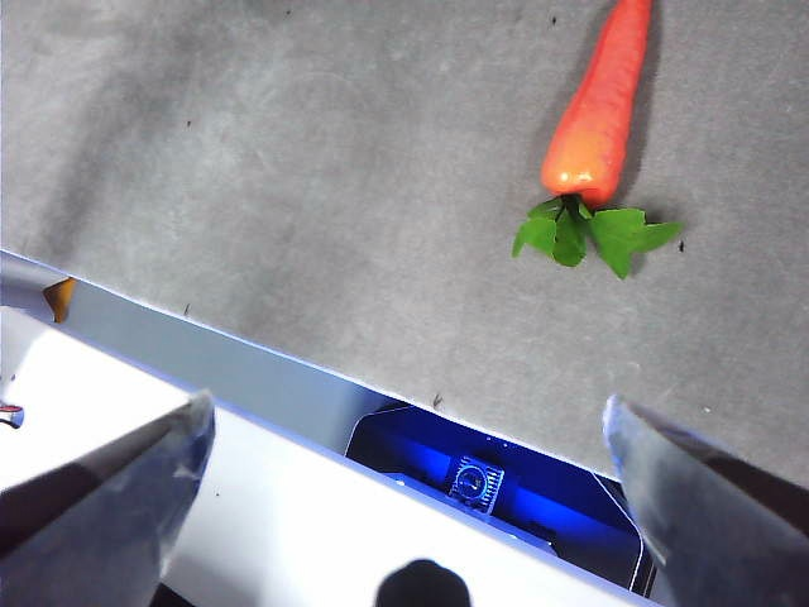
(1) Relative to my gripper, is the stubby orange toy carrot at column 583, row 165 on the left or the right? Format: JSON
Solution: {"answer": "right"}
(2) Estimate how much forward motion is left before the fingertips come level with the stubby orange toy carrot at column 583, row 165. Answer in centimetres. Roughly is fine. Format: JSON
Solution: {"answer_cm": 19}
